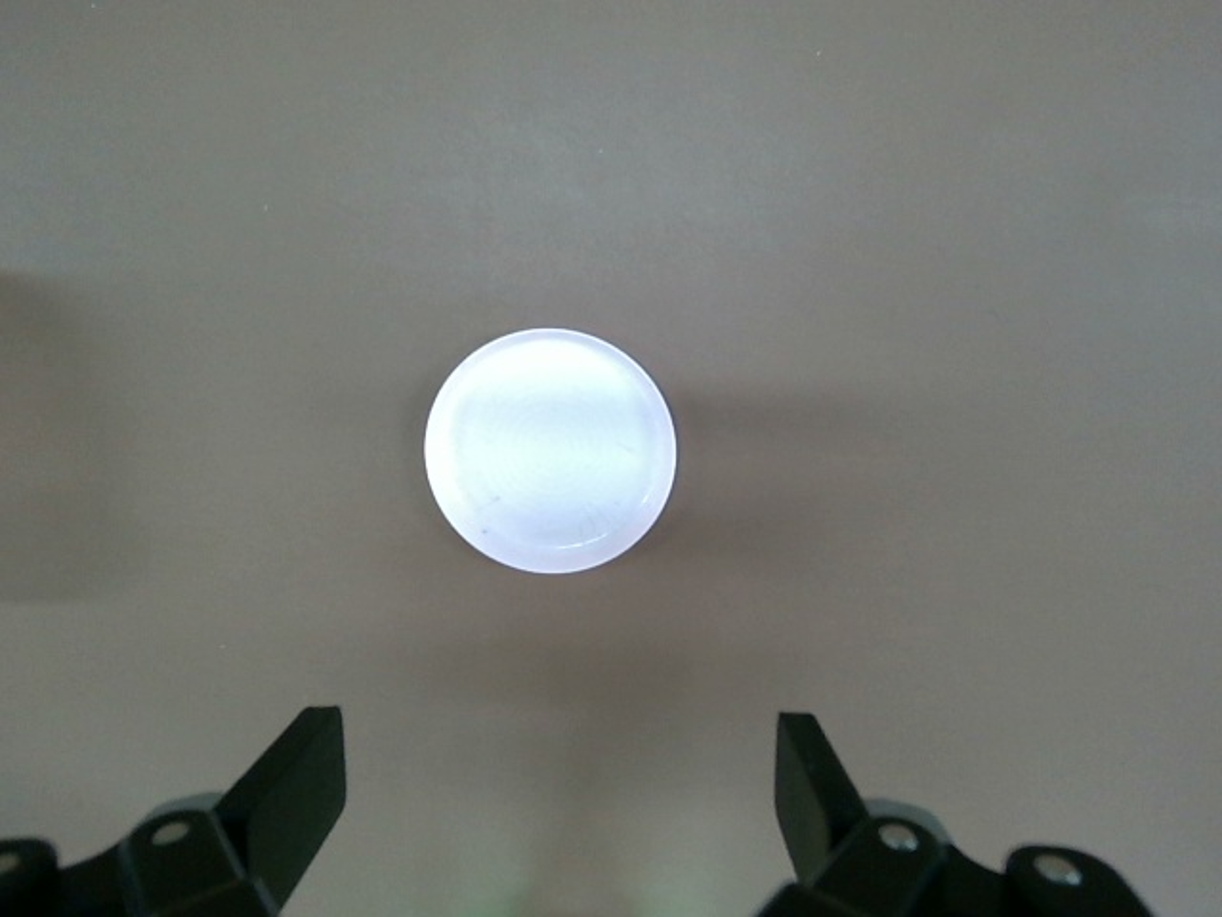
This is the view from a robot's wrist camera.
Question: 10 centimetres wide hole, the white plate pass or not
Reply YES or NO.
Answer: NO

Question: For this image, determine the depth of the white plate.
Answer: Roughly 55.4 centimetres from the viewpoint.

